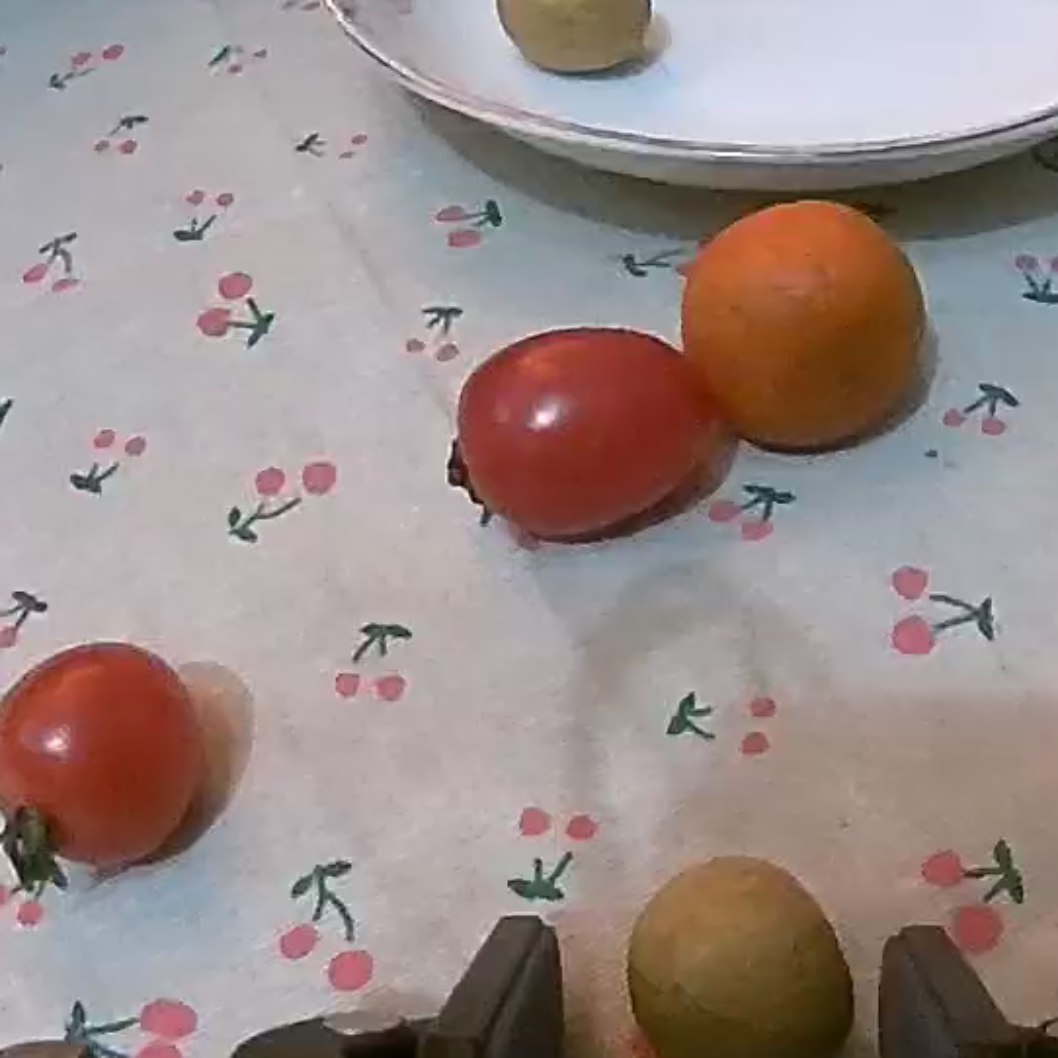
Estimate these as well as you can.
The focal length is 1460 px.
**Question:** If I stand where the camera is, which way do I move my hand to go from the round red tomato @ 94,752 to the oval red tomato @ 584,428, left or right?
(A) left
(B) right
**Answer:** B

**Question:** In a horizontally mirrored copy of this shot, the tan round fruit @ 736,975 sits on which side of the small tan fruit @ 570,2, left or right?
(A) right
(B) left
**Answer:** B

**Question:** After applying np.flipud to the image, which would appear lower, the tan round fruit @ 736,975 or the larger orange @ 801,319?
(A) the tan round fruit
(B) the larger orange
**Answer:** B

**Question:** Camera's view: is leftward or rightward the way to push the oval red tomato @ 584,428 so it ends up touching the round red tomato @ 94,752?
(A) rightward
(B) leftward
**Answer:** B

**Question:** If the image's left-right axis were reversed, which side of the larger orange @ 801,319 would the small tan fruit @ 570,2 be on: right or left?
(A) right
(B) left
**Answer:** A

